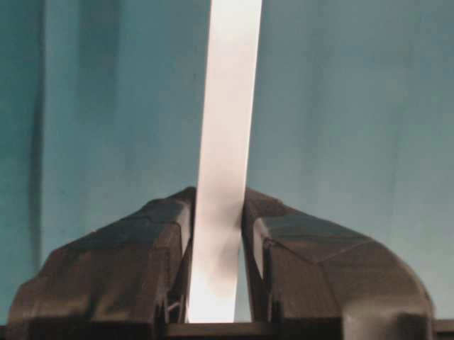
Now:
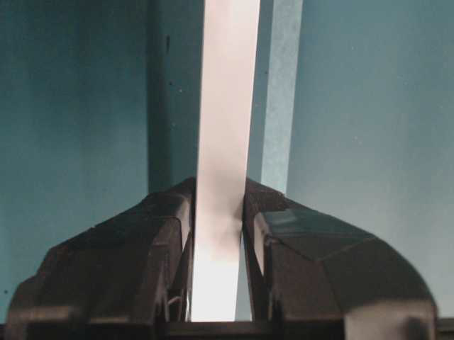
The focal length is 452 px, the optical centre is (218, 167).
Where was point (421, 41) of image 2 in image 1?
[313, 103]
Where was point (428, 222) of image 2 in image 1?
[322, 190]
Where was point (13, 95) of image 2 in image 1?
[127, 119]
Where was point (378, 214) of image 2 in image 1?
[297, 185]
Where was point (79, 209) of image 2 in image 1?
[150, 176]
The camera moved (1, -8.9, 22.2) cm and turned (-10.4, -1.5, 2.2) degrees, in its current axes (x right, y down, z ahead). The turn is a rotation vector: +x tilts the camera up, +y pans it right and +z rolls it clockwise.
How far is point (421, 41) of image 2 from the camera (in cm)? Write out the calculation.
Same point in image 1: (313, 103)
Lens distortion: small
Without the rotation = (313, 103) rotated by (10.4, 1.5, -2.2) degrees = (326, 11)
Disparity in x = 326 − 421 = -95 px
Pixels from centre = 326 − 218 = 108 px
Depth = (focal length × move right − pixels from centre × move ahead) ÷ disparity = (452 × 1 − 108 × 22.2) ÷ (-95) = (452 − 2397.6) ÷ (-95) = -1945.6 ÷ (-95) = 20.5 cm
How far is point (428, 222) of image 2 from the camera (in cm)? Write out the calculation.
Same point in image 1: (322, 190)
Lens distortion: small
Without the rotation = (322, 190) rotated by (10.4, 1.5, -2.2) degrees = (335, 103)
Disparity in y = 103 − 222 = -119 px
Pixels from centre = 103 − 167 = -64 px
Depth = (focal length × move down − pixels from centre × move ahead) ÷ disparity = (452 × (-8.9) − (-64) × 22.2) ÷ (-119) = (-4022.8 − (-1420.8)) ÷ (-119) = -2602 ÷ (-119) = 21.9 cm
